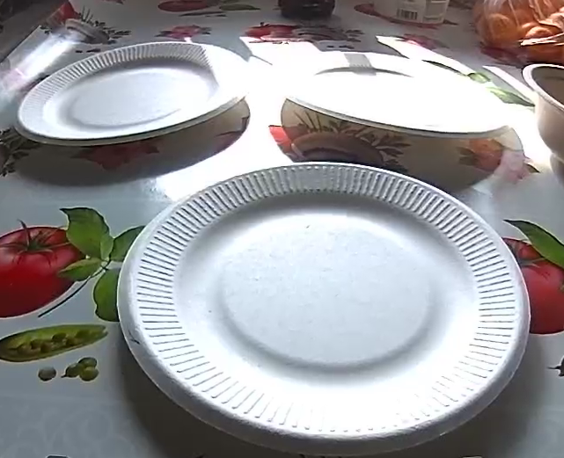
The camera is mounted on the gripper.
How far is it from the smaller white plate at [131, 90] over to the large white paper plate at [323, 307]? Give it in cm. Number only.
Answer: 26.1
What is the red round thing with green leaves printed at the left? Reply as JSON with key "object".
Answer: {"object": "tomato"}
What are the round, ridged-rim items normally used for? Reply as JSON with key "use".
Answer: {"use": "serving food"}
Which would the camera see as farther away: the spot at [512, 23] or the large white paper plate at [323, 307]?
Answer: spot at [512, 23]
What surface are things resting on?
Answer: A table with a vegetable-print covering
